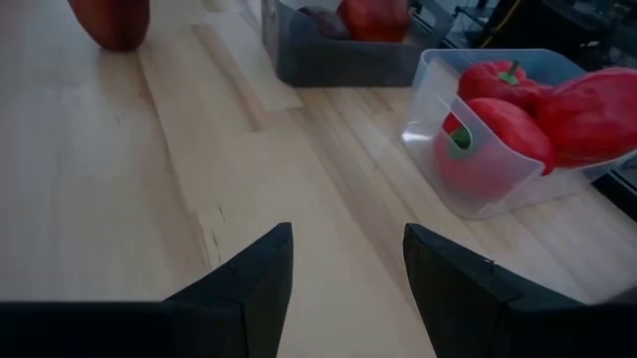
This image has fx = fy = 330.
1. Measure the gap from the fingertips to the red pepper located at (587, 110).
The red pepper located at (587, 110) is 25.0 cm away.
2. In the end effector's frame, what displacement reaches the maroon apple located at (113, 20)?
20.0 cm to the left, 9.0 cm up and 22.8 cm forward in the hand's frame.
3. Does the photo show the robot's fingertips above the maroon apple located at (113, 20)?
No.
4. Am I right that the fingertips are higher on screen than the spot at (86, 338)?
Yes.
